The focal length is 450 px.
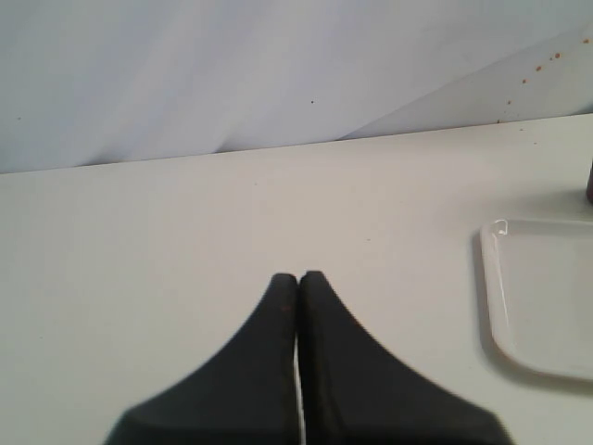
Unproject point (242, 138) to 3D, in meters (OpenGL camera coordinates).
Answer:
(-0.083, 0.100, -0.714)

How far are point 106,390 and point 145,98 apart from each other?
0.450 metres

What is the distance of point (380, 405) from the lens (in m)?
0.062

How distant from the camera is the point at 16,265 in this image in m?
0.511

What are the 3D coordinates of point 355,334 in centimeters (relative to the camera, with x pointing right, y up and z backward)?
(1.1, -2.5, -8.7)

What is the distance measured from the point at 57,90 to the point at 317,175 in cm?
39.9

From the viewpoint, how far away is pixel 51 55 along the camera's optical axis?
642 mm

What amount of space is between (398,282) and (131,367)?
23.8 cm

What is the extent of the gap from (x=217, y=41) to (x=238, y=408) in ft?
2.068

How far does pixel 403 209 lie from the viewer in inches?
20.56

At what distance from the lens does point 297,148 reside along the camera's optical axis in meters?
0.709

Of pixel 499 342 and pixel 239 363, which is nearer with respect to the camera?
pixel 239 363

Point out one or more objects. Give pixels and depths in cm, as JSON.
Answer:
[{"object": "tray", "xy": [537, 297], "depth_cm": 38.0}]

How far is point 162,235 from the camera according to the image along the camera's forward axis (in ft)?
1.749

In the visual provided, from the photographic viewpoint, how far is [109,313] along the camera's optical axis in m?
0.422

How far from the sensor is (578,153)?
1.959ft

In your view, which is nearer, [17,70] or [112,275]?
[112,275]

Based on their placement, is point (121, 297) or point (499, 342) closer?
point (499, 342)
